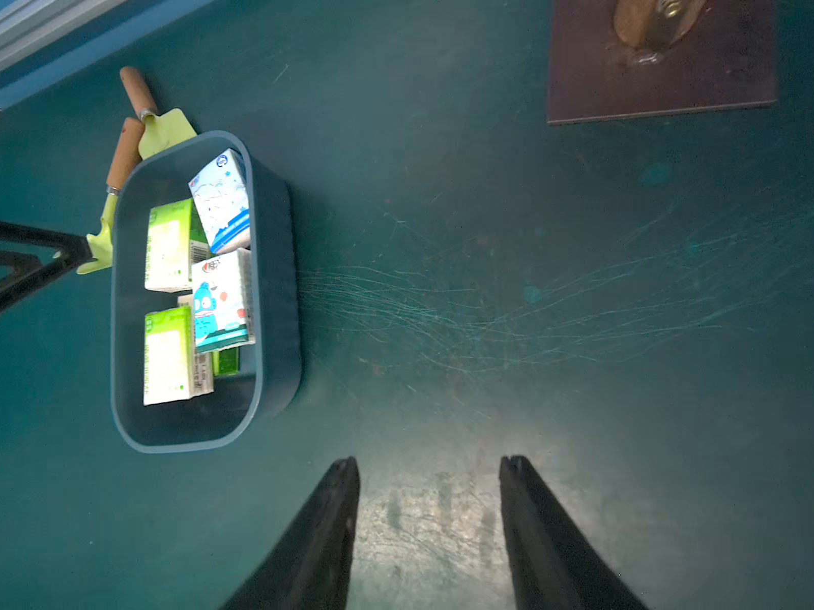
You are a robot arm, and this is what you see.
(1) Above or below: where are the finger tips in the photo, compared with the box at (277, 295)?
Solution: The finger tips appear below the box at (277, 295) in the photo.
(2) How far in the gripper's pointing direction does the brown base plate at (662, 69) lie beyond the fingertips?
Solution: About 229 mm.
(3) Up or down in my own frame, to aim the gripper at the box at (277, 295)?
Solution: It's down.
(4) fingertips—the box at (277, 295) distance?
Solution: Around 233 mm to the box at (277, 295).
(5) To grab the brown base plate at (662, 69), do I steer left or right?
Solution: Right, no doubt.
